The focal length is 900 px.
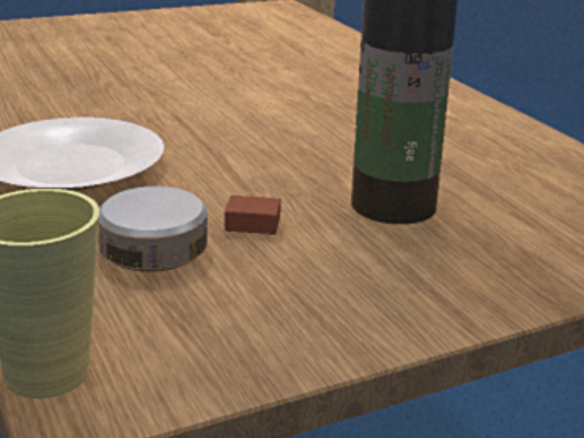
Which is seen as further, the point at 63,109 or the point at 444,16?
the point at 63,109

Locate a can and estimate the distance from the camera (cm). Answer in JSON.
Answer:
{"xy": [153, 229], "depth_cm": 66.6}

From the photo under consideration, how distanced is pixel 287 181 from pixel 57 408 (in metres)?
0.356

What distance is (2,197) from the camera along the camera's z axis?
1.766 ft

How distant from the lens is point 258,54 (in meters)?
1.208

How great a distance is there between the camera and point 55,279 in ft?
1.657

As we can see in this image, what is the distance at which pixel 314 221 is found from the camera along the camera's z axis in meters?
0.764

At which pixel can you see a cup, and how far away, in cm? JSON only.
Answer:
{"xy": [38, 285], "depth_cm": 50.3}

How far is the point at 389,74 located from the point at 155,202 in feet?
0.692

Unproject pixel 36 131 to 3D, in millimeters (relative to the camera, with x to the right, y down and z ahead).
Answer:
(-252, -87, 890)

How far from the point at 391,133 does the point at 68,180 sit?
297 mm

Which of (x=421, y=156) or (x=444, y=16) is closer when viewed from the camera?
(x=444, y=16)

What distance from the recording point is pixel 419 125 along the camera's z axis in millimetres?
724

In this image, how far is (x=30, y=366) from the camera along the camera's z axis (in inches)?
20.94

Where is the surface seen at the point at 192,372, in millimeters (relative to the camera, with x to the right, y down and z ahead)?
(-62, 95, 572)

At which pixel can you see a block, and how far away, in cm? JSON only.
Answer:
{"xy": [252, 215], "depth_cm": 73.3}

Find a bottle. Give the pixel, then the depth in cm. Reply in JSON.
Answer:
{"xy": [405, 60], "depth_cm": 69.9}

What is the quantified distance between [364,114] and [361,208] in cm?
8.5

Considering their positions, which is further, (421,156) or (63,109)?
(63,109)

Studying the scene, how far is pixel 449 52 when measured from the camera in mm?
714

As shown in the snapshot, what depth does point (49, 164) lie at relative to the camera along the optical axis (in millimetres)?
843
